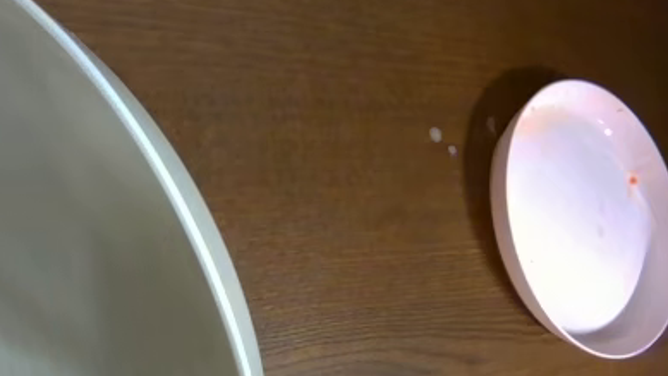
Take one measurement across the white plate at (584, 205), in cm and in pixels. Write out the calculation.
True size ≈ 18.3 cm
Opposite edges: (543, 90), (631, 354)
Apparent size = √((631 − 543)² + (354 − 90)²) = 278 px
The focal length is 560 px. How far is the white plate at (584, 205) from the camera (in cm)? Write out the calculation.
Depth = focal length × true size / apparent size = 560 × 18.3 / 278 = 36.9 cm
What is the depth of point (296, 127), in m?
0.29
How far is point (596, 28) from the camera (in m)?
0.44
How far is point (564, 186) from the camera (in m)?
0.38
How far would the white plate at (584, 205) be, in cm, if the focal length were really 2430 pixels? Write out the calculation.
Depth = focal length × true size / apparent size = 2430 × 18.3 / 278 = 160.0 cm
